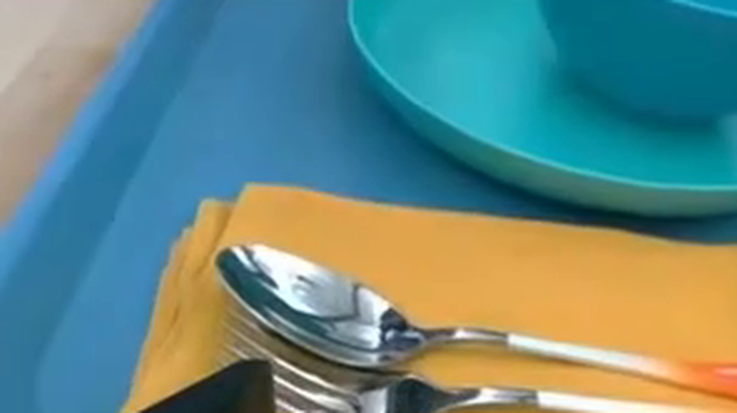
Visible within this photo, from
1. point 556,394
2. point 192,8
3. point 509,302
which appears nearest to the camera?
point 556,394

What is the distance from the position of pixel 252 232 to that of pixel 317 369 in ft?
0.217

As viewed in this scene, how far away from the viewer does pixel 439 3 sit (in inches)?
17.56

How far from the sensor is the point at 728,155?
1.179 feet

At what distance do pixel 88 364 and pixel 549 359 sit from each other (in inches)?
5.76

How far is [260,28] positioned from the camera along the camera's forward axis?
1.447ft

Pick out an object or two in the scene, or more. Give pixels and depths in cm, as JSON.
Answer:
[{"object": "spoon", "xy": [422, 337], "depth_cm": 26.1}]

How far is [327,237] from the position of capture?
29.6cm

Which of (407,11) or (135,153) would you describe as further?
(407,11)

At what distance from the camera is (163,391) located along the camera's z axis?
234 mm

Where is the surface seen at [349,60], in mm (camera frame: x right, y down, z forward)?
(-8, -74, 422)

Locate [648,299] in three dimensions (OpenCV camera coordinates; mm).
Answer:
(102, 34, 283)

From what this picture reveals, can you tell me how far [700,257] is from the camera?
0.298 m

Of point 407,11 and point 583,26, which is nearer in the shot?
point 583,26

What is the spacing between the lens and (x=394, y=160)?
0.356m

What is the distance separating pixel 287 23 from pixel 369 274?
8.20 inches

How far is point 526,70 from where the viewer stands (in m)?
0.413

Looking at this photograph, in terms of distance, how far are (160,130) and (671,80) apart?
22.2 cm
